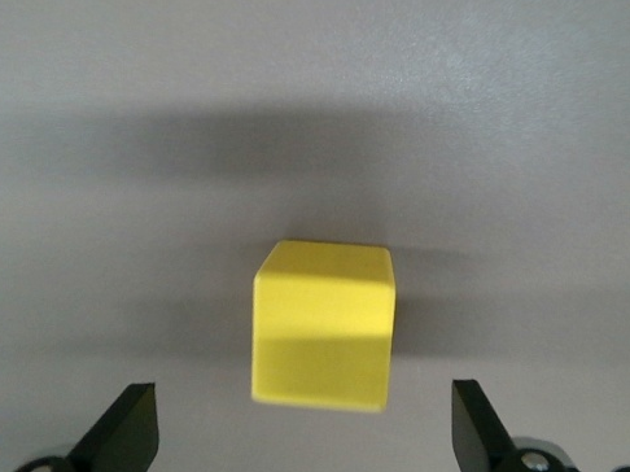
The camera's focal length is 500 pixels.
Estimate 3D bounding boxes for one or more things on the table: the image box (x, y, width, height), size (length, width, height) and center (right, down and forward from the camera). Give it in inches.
yellow block: [251, 241, 144, 170]; [2.1, 1.9, 1.7]; [0.2, 1.2, 7.9] in

